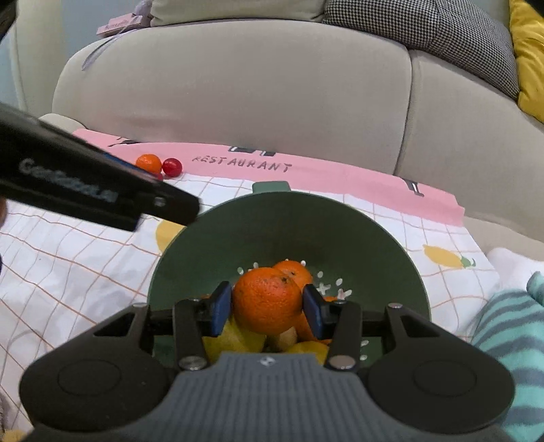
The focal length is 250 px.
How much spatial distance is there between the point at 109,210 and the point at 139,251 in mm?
197

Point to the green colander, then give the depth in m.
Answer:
(292, 217), 0.226 m

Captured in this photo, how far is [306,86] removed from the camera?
0.40 metres

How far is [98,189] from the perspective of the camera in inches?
2.66

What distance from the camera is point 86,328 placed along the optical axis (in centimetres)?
17.4

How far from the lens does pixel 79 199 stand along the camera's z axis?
2.48 inches

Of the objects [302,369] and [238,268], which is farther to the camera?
[238,268]

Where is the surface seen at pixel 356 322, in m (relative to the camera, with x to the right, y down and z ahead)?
(0.029, 0.032, 0.079)

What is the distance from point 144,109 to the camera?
461 mm

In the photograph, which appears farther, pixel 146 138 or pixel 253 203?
pixel 146 138

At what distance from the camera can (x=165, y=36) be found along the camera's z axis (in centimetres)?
40.3

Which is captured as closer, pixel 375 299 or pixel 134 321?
pixel 134 321

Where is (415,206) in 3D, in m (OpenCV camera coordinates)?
(0.225, -0.035, 0.347)

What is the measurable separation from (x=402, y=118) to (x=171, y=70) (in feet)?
1.51

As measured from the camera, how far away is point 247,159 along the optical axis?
16.16 inches

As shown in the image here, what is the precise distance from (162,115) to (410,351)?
553 millimetres

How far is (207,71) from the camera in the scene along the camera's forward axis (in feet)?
1.35

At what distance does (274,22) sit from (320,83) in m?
0.17
